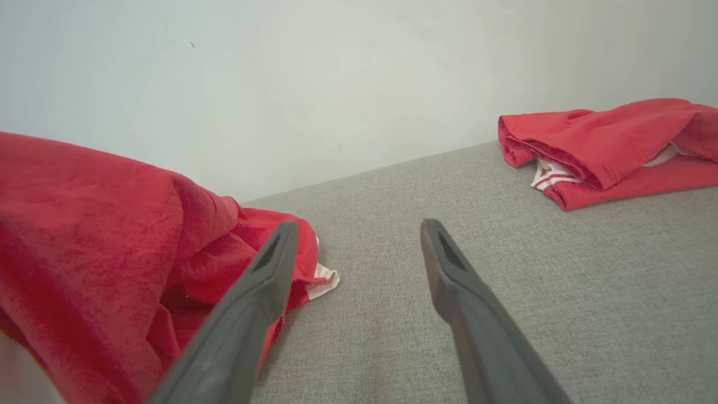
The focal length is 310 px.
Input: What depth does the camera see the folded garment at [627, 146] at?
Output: 23 cm
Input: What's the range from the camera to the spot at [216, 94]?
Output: 58 cm
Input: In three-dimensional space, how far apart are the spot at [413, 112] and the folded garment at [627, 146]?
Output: 37 cm
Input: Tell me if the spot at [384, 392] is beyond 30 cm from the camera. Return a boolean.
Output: false
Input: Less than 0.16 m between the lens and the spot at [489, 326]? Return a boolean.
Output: true
